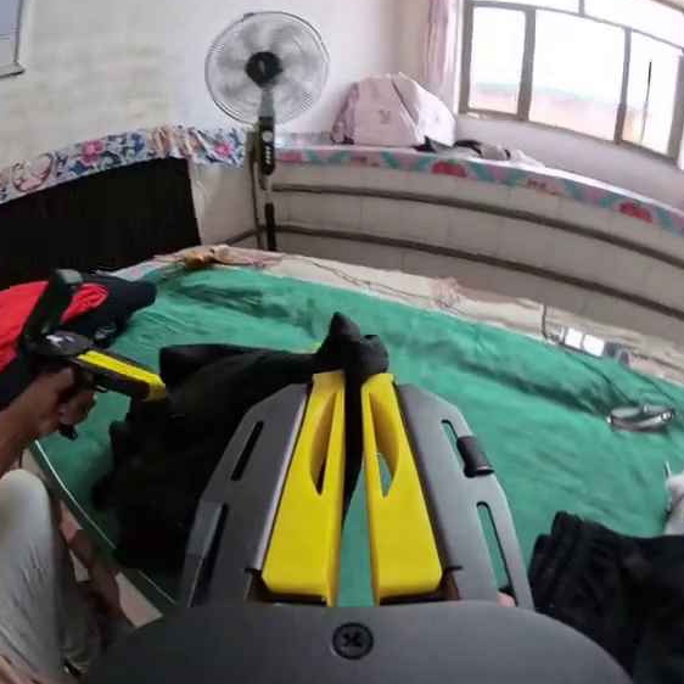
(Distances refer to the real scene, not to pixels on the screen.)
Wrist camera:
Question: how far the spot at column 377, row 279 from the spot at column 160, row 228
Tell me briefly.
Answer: About 1.03m, straight-line.

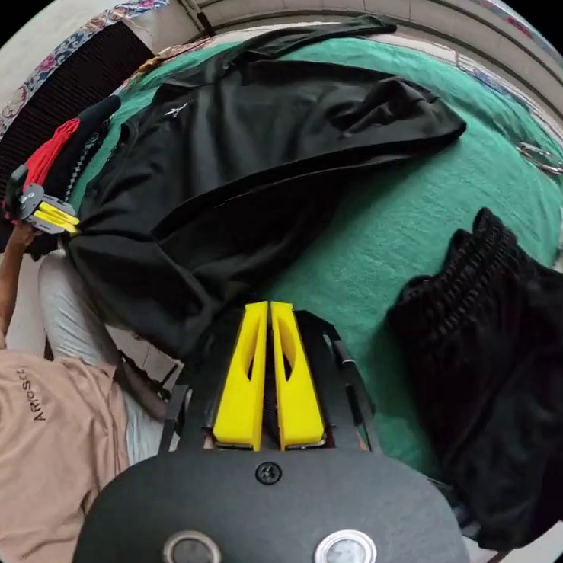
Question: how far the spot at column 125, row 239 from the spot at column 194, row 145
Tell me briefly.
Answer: About 0.21m, straight-line.

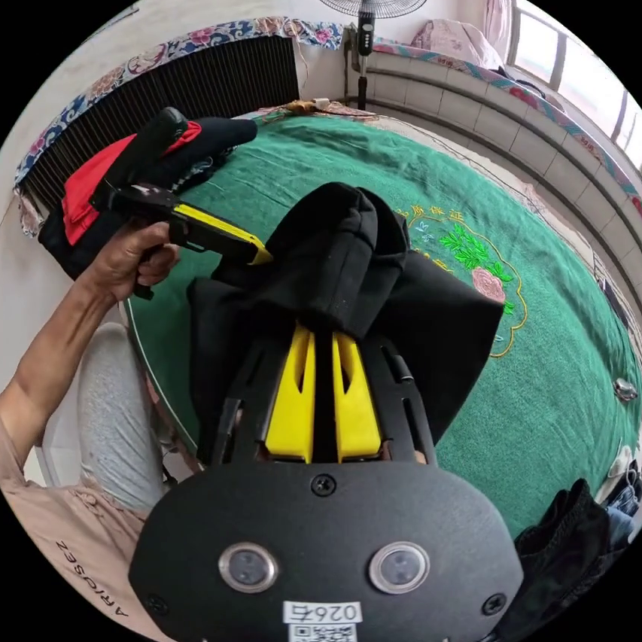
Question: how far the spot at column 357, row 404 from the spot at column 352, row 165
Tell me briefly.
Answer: About 0.52m, straight-line.

